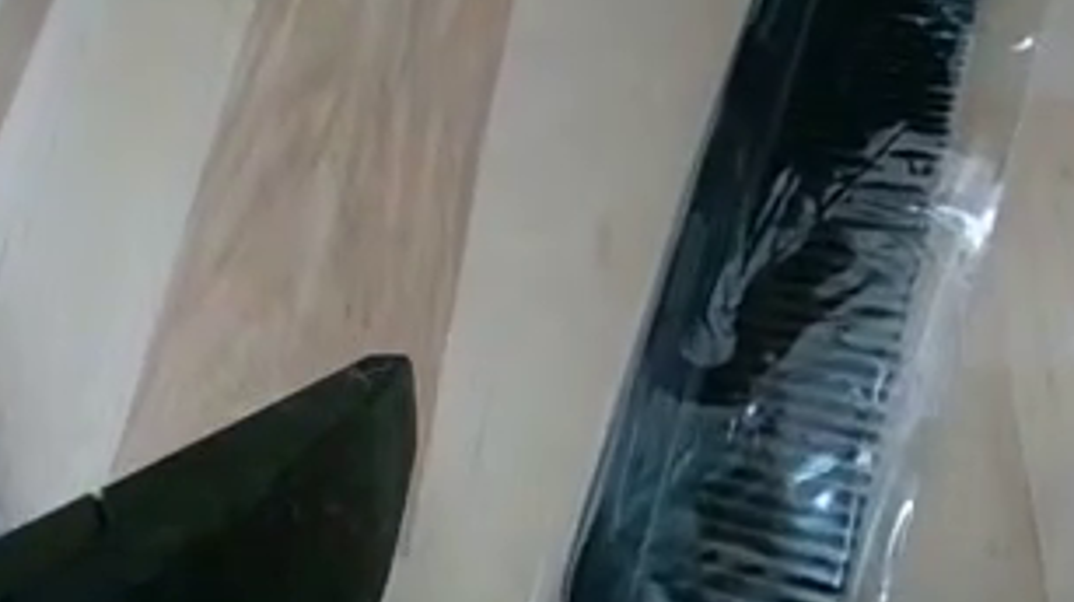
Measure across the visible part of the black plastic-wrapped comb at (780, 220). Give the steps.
Physical size ≈ 3.0 cm
Edges: (691, 198), (925, 257)
Size in the image = √((925 - 691)² + (257 - 198)²) = 241 px
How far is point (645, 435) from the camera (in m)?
0.130
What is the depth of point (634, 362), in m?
0.135
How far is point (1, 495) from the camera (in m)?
0.152
